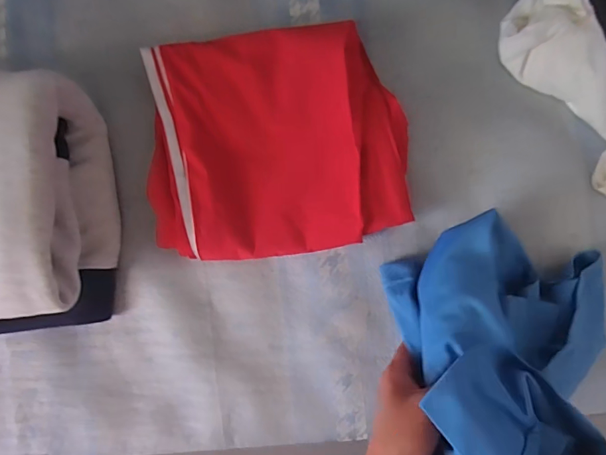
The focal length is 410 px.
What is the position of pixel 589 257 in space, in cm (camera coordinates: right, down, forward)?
(29.5, 3.0, 42.1)

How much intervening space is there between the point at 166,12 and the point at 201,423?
454 millimetres

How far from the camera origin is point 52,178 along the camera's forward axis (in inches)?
14.89

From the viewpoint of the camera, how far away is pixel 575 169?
0.440 meters

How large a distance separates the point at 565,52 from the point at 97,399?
2.019 feet

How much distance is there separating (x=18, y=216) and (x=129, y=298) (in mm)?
144

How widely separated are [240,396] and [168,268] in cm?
16.0

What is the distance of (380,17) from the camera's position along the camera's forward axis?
0.456 meters

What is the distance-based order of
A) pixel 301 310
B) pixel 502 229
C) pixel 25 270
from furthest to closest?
pixel 301 310, pixel 502 229, pixel 25 270

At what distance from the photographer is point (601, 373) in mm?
458

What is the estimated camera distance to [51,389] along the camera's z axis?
45.3cm

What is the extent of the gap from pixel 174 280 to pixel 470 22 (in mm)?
432

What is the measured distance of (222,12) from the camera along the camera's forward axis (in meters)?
0.469

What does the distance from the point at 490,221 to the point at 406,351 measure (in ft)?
0.486

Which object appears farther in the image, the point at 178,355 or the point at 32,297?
the point at 178,355

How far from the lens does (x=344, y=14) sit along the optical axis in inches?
17.88

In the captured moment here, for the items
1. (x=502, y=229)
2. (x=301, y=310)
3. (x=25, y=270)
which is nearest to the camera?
(x=25, y=270)

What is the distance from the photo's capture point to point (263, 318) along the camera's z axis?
1.495ft

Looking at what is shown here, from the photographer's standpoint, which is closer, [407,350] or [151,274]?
[407,350]

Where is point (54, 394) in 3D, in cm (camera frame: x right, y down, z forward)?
(-27.0, 18.2, 45.5)

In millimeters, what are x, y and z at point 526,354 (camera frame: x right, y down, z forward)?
(196, 111, 359)

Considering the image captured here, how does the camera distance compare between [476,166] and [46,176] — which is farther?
[476,166]

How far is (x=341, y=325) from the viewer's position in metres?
0.446
